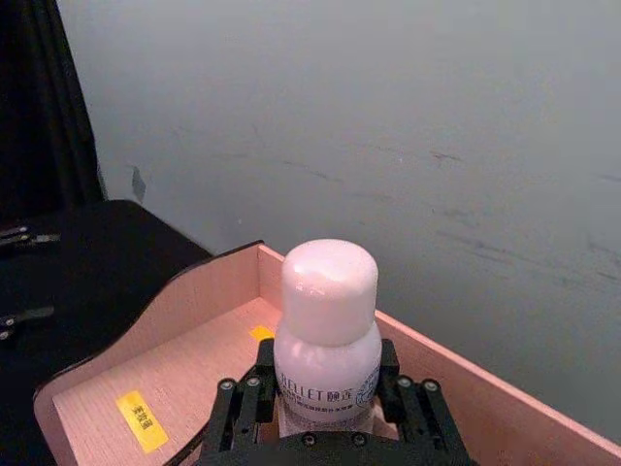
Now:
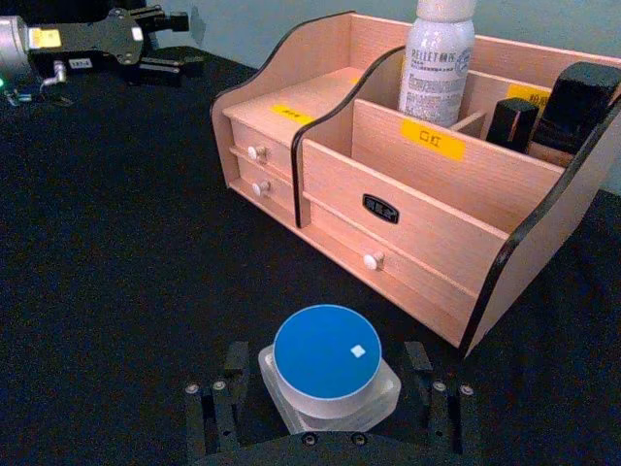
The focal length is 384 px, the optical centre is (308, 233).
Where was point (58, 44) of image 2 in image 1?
out of view
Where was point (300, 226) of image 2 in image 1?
out of view
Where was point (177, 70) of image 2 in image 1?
[6, 335]
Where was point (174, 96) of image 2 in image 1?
[79, 281]
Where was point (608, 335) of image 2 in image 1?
out of view
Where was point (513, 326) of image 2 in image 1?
out of view
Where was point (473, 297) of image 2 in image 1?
out of view
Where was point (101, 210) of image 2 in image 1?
out of view
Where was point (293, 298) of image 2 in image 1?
out of view
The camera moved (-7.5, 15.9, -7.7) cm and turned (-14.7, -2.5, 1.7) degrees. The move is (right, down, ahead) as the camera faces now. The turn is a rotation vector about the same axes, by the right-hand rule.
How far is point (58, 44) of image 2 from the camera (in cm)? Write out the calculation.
Same point in image 1: out of view, so can't triangulate
Depth ≈ 34.4 cm
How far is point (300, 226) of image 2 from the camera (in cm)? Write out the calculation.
Same point in image 1: out of view, so can't triangulate
Depth ≈ 33.5 cm
